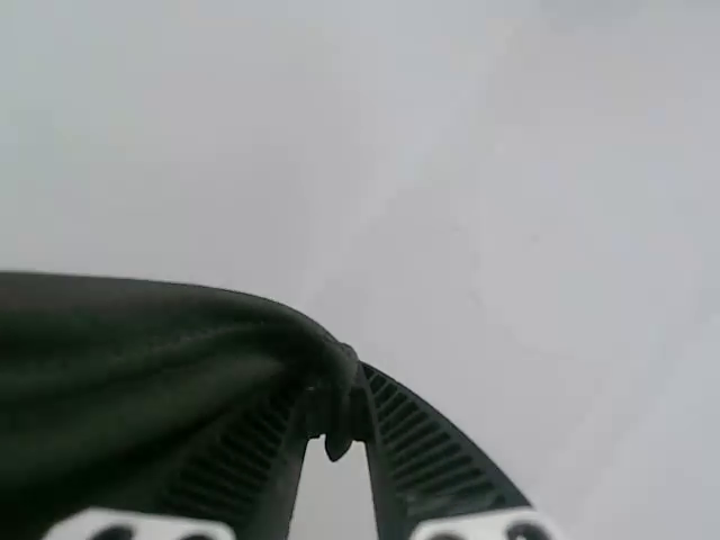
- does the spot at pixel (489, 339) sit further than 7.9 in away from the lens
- Yes
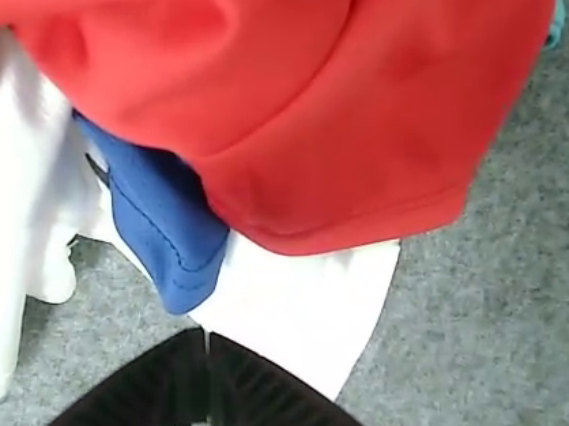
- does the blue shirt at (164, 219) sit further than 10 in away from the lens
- No
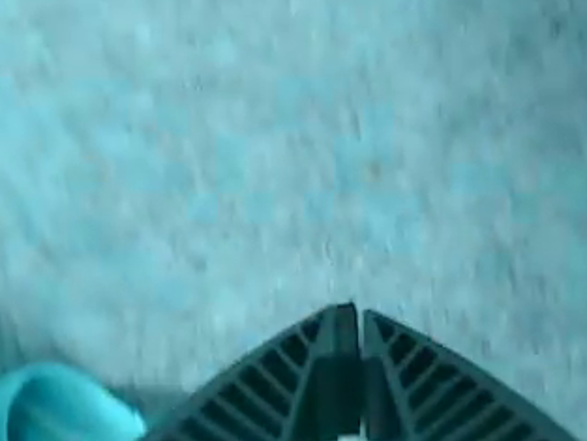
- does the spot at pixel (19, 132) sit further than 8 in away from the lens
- Yes
